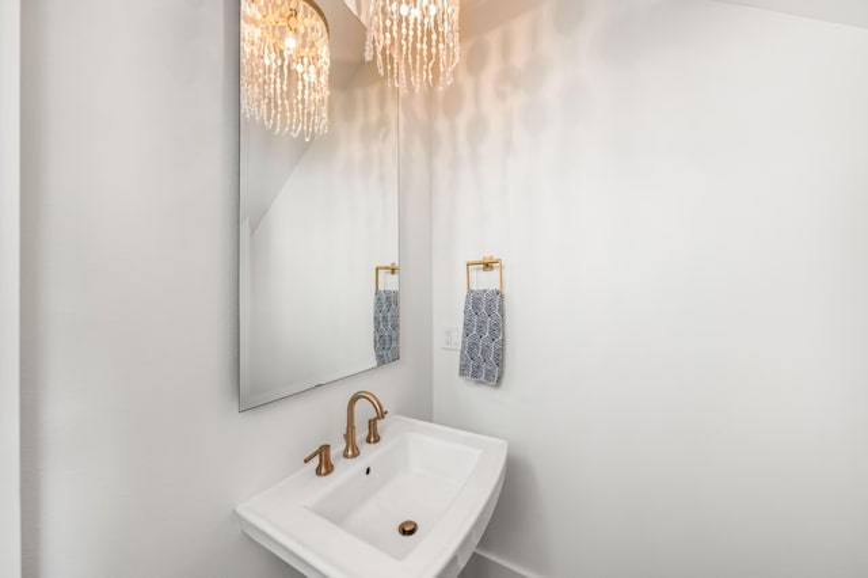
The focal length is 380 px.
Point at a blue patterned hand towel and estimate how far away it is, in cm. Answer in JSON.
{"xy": [482, 337], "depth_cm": 167.5}
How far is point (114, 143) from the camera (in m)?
0.883
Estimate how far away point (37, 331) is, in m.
0.792
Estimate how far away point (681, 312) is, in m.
1.359
